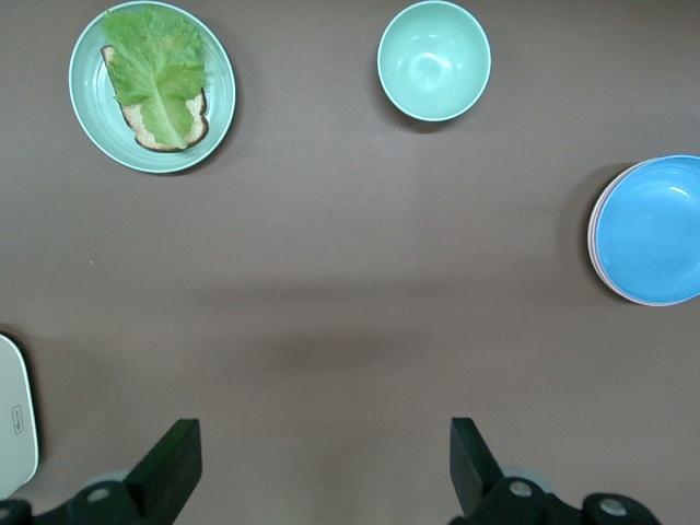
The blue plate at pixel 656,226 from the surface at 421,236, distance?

32.6 centimeters.

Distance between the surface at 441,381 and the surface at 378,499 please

21.0 centimeters.

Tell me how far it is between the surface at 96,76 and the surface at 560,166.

61.2 centimeters.

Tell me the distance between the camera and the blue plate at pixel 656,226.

57.9 centimeters.

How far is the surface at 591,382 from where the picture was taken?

62.4 centimeters.

